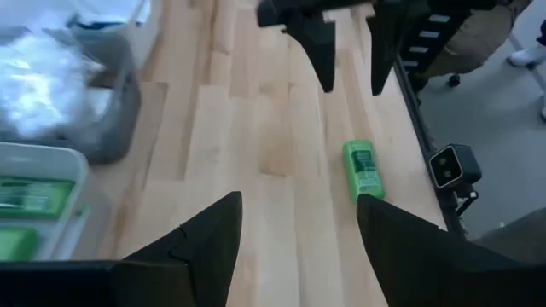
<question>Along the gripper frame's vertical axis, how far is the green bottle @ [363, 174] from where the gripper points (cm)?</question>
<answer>down by 7.7</answer>
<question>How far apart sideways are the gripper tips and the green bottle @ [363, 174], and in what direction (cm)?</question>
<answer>right by 9.3</answer>
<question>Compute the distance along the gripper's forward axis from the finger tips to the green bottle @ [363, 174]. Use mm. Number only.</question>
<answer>206</answer>
